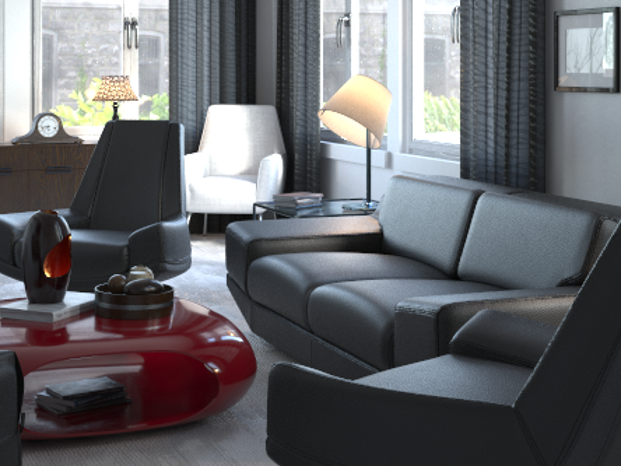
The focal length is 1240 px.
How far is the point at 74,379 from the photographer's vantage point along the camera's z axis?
165 inches

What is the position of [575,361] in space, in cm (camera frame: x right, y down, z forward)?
(48, 23, 231)

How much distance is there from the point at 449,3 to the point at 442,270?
6.55 ft

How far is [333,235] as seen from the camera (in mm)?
4901

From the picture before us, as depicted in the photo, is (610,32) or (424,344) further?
(610,32)

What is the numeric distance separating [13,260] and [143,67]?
116 inches

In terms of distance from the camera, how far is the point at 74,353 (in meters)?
3.46

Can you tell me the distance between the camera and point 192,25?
7.72m

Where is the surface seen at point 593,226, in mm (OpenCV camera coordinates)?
(837, -23, 3712)

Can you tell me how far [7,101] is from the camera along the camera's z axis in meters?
7.48

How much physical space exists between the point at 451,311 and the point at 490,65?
233cm

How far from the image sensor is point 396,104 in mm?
6496

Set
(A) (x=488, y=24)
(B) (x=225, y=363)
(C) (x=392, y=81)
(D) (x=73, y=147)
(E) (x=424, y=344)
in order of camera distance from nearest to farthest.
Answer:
1. (E) (x=424, y=344)
2. (B) (x=225, y=363)
3. (A) (x=488, y=24)
4. (C) (x=392, y=81)
5. (D) (x=73, y=147)

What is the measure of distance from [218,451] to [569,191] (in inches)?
85.6

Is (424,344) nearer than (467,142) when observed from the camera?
Yes

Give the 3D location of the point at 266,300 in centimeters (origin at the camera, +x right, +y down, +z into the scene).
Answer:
(-16, 24, 458)

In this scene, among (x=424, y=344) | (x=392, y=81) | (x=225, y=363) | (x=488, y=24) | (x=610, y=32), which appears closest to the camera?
(x=424, y=344)

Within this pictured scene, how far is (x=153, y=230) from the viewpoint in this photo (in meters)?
4.87

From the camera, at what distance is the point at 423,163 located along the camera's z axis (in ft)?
20.3

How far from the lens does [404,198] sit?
15.9 ft

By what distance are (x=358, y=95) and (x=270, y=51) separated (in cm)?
270

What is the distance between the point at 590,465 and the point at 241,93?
18.8ft

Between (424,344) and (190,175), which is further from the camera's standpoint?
(190,175)
